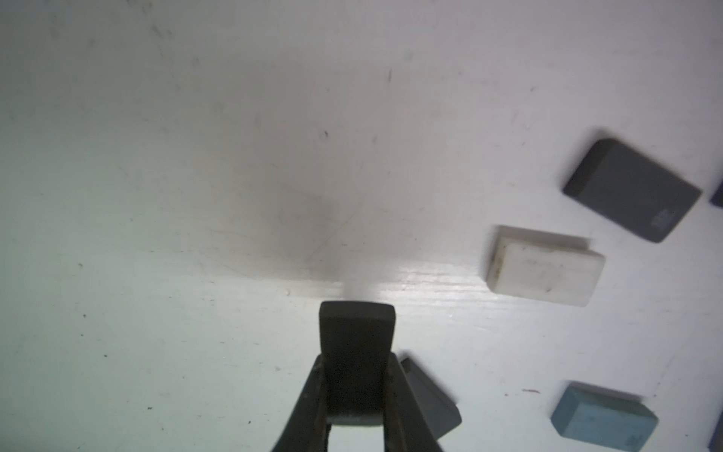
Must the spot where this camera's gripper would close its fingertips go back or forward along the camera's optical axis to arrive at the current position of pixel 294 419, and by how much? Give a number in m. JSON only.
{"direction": "back", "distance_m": 0.030}

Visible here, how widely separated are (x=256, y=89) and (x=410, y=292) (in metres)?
0.113

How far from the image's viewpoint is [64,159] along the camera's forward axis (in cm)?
12.0

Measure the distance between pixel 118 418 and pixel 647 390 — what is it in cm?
31.4

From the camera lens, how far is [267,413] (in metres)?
0.156

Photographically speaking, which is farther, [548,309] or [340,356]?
[548,309]

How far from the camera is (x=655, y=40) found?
95mm

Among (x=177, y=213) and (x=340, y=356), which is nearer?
(x=340, y=356)

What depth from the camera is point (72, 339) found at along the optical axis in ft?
0.482

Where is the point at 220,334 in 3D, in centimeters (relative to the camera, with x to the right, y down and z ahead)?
(-7.7, 5.8, 14.2)

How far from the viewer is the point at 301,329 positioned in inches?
5.48

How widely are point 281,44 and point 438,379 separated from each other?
6.83 inches

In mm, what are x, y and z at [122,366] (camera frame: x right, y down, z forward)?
(-140, 80, 151)

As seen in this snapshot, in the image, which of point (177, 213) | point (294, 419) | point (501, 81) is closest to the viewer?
point (294, 419)

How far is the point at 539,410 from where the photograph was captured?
14.5cm

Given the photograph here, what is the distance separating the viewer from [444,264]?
125 mm

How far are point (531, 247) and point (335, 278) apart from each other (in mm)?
91

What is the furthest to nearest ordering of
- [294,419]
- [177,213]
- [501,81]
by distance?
1. [177,213]
2. [501,81]
3. [294,419]

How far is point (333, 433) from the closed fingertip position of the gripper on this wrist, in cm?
9.7

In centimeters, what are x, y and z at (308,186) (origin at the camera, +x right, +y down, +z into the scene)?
(-2.3, -1.6, 11.8)

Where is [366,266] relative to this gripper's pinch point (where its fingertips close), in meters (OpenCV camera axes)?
(0.005, -0.030, 0.032)

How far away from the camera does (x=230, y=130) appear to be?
11.3cm

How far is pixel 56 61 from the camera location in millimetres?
109

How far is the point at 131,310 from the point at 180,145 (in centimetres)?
9.3

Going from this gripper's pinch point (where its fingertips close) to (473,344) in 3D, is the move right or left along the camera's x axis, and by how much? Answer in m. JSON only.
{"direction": "right", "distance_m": 0.062}

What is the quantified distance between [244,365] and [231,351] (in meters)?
0.011
